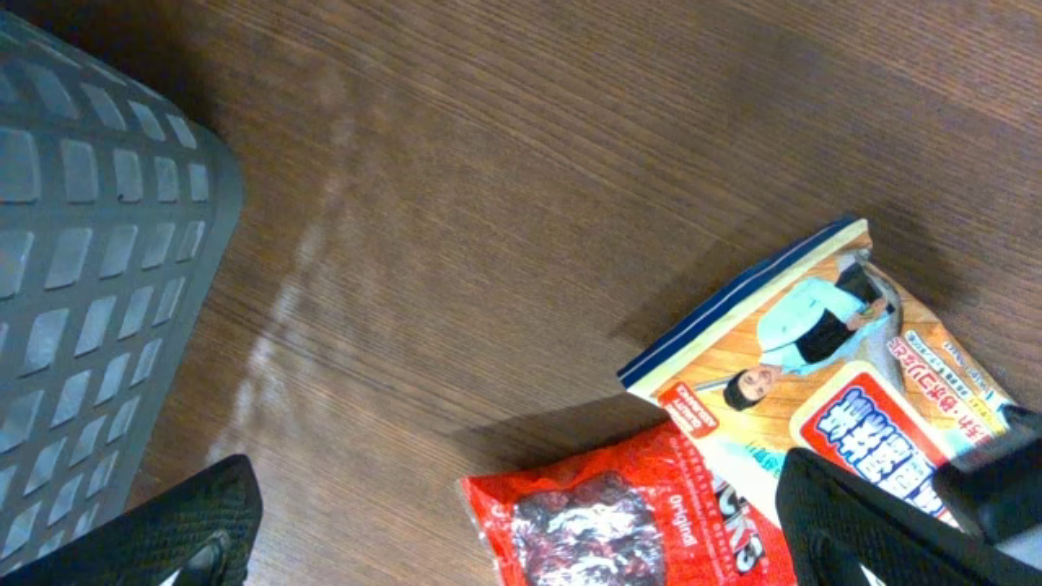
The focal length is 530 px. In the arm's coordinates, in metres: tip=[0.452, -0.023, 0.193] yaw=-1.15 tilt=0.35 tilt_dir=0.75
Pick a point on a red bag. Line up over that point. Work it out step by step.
Red bag: at (621, 518)
Going straight down, the gripper lands at: (563, 309)
Gap right in the image ≈ 0.035 m
Gap up in the image ≈ -0.106 m
Image right, in the arm's axes = (cos(yaw), sin(yaw)) = (cos(-1.15), sin(-1.15)) = (0.408, -0.913)
Image up, in the arm's axes = (-sin(yaw), cos(yaw)) = (0.913, 0.408)
Move = gap right · image right + gap up · image up = 0.035 · (0.408, -0.913) + (-0.106) · (0.913, 0.408) = (-0.082, -0.075) m
Goal = tip + move = (0.452, -0.023) + (-0.082, -0.075) = (0.370, -0.098) m
Distance to move = √((-0.082)² + (-0.075)²) = 0.111 m
Lined up before moving (within 0.02 m)? 0.111 ≥ 0.02, so no
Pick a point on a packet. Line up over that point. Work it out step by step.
Packet: at (811, 360)
Going straight down, the gripper lands at: (563, 309)
Gap right in the image ≈ 0.119 m
Gap up in the image ≈ -0.016 m
Image right, in the arm's axes = (cos(yaw), sin(yaw)) = (cos(-1.15), sin(-1.15)) = (0.408, -0.913)
Image up, in the arm's axes = (-sin(yaw), cos(yaw)) = (0.913, 0.408)
Move = gap right · image right + gap up · image up = 0.119 · (0.408, -0.913) + (-0.016) · (0.913, 0.408) = (0.034, -0.115) m
Goal = tip + move = (0.452, -0.023) + (0.034, -0.115) = (0.486, -0.138) m
Distance to move = √(0.034² + (-0.115)²) = 0.120 m
Lined up before moving (within 0.02 m)? 0.120 ≥ 0.02, so no
